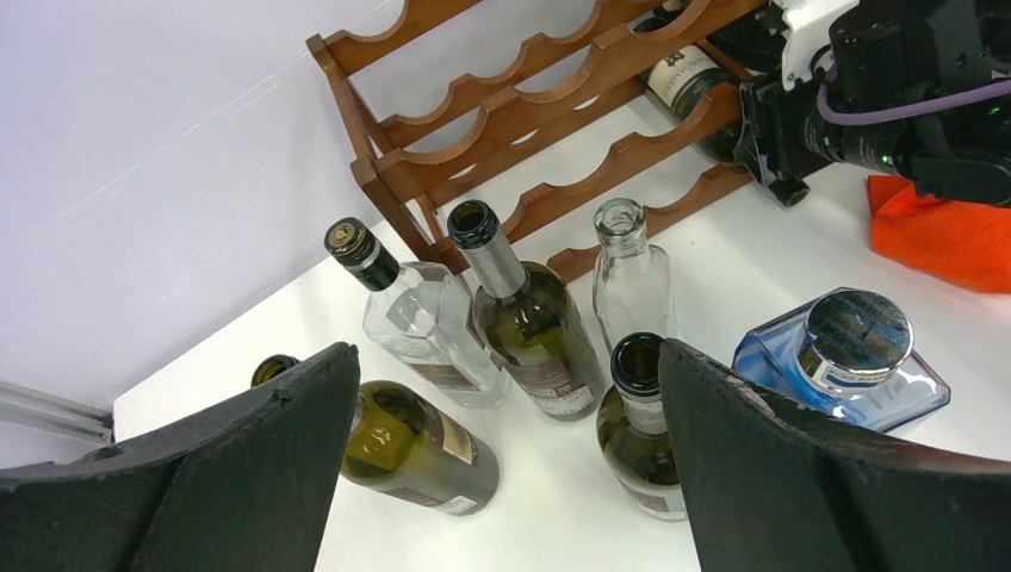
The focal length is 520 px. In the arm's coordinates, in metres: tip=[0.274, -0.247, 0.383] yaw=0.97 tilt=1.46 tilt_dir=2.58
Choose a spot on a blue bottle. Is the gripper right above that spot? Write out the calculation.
Blue bottle: pixel (830, 354)
Where the gripper would land: (630, 529)
Error right in the image ~ 0.102 m
Error up in the image ~ 0.013 m
Image right, in the arm's axes = (cos(yaw), sin(yaw)) = (cos(0.97), sin(0.97)) = (0.565, 0.825)
Image up, in the arm's axes = (-sin(yaw), cos(yaw)) = (-0.825, 0.565)
Move = error right * image right + error up * image up = 0.102 * (0.565, 0.825) + 0.013 * (-0.825, 0.565) = (0.047, 0.091) m
Target = tip + move = (0.274, -0.247) + (0.047, 0.091) = (0.321, -0.156) m
Length of the move = sqrt(0.047**2 + 0.091**2) = 0.102 m
Lined up (within 0.02 m)? 0.102 >= 0.02, so no
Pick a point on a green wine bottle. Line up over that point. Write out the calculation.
Green wine bottle: pixel (528, 321)
Where the gripper would land: (630, 529)
Error right in the image ~ -0.036 m
Error up in the image ~ 0.107 m
Image right, in the arm's axes = (cos(yaw), sin(yaw)) = (cos(0.97), sin(0.97)) = (0.565, 0.825)
Image up, in the arm's axes = (-sin(yaw), cos(yaw)) = (-0.825, 0.565)
Move = error right * image right + error up * image up = -0.036 * (0.565, 0.825) + 0.107 * (-0.825, 0.565) = (-0.109, 0.031) m
Target = tip + move = (0.274, -0.247) + (-0.109, 0.031) = (0.165, -0.216) m
Length of the move = sqrt((-0.109)**2 + 0.031**2) = 0.113 m
Already lined up (within 0.02 m)? 0.113 >= 0.02, so no
